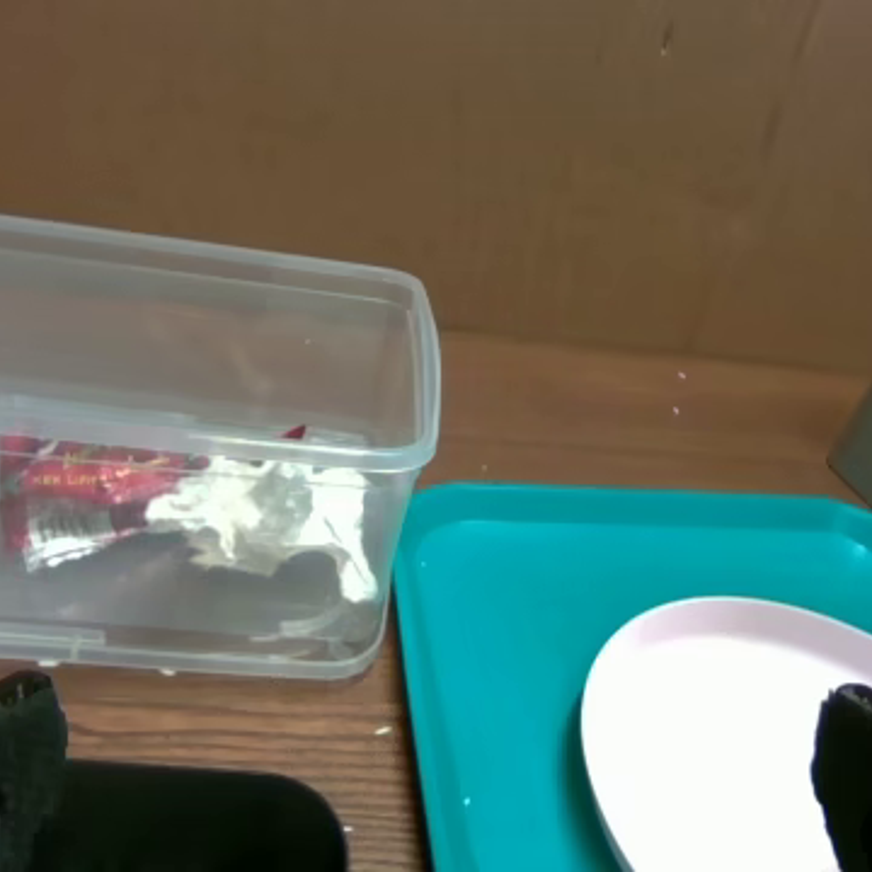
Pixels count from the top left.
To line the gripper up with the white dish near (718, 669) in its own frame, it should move 11.6 cm right and 16.1 cm down.
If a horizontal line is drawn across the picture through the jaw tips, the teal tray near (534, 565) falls above it.
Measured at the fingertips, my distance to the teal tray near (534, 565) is 29.4 cm.
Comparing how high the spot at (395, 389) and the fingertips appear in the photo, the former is higher.
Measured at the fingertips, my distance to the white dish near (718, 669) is 27.0 cm.
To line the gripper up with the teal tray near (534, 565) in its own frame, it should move 4.4 cm right and 15.2 cm down.
